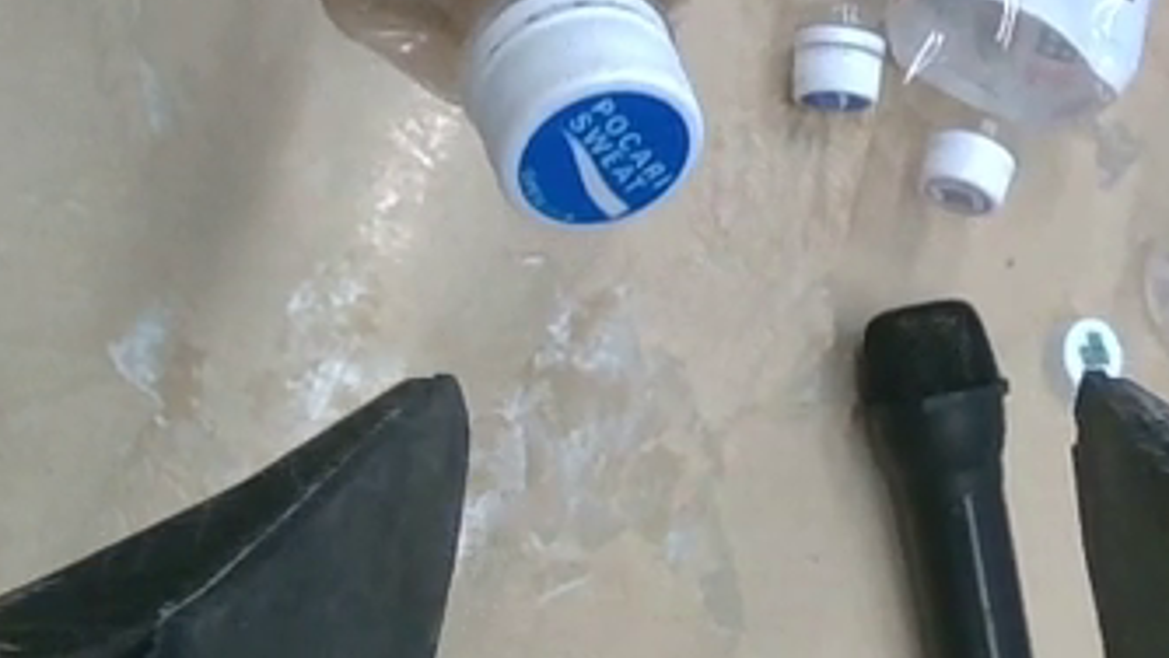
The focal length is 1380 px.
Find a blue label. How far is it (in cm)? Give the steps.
Location: (607, 155)
Endpoints: (523, 157), (687, 157)
Apparent size = 687 - 523 = 164 px
Actual size: about 2.3 cm
Distance = focal length * actual size / apparent size = 1380 * 2.3 / 164 = 19.4 cm
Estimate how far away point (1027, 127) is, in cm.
51.7
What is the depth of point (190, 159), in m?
0.387
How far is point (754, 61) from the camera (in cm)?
48.4
